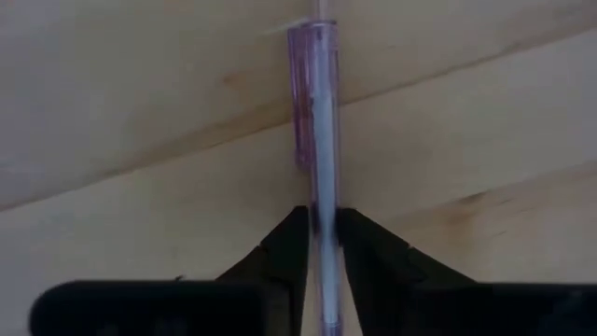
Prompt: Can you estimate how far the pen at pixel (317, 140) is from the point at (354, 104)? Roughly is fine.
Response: 16 mm

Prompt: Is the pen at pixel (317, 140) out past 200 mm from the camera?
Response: No

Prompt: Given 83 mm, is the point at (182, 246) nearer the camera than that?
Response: No

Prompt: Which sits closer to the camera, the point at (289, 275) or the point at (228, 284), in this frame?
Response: The point at (228, 284)

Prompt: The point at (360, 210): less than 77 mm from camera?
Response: No

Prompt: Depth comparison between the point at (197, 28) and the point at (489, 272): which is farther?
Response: The point at (489, 272)

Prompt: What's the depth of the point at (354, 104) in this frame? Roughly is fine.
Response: 92 mm

